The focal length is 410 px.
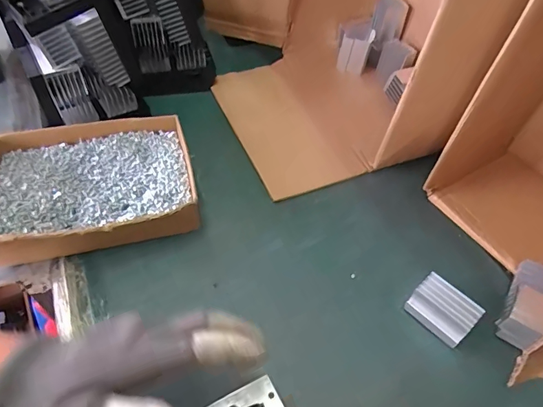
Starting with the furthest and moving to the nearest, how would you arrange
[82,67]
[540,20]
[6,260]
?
[82,67]
[6,260]
[540,20]

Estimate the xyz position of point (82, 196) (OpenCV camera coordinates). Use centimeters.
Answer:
(-20.6, -0.7, 44.3)

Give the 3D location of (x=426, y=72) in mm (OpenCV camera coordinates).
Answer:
(144, -122, 388)

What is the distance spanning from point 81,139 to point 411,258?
395 mm

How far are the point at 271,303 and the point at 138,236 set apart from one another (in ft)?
0.497

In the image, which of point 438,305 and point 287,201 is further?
point 287,201

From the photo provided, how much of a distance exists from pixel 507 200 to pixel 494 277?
16.4cm

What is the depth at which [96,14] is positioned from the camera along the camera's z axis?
1.419 feet

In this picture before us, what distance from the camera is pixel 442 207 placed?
48.3 centimetres

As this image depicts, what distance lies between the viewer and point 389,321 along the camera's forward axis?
1.317ft

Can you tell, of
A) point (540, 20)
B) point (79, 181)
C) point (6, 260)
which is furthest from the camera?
point (79, 181)

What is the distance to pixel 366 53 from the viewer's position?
61.0 centimetres

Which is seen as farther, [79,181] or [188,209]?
[79,181]

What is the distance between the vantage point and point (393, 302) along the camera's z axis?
41.3 centimetres

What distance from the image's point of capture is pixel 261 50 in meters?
0.662

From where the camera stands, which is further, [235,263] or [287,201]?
[287,201]

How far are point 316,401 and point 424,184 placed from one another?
26.9 centimetres

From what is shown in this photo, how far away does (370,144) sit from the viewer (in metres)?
0.551

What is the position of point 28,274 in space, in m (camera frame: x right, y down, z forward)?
(-0.264, 0.077, 0.440)

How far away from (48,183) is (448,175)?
452 mm

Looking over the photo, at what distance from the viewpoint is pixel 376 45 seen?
62.4 cm

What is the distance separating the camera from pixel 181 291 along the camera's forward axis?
39.7cm

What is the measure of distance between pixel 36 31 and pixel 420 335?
0.485 meters
